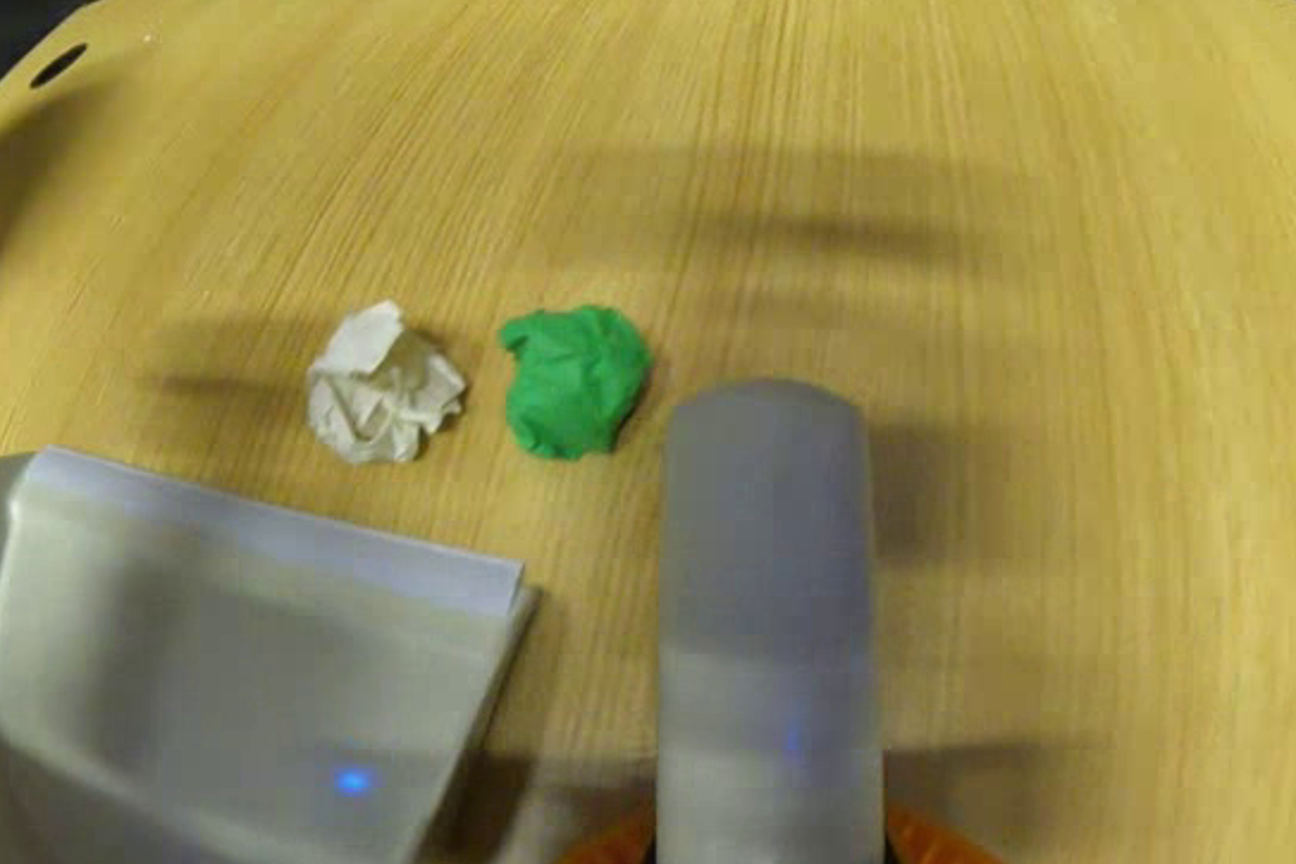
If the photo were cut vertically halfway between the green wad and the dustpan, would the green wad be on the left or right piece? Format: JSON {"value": "right"}
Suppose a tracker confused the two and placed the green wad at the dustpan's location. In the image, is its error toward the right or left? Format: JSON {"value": "left"}
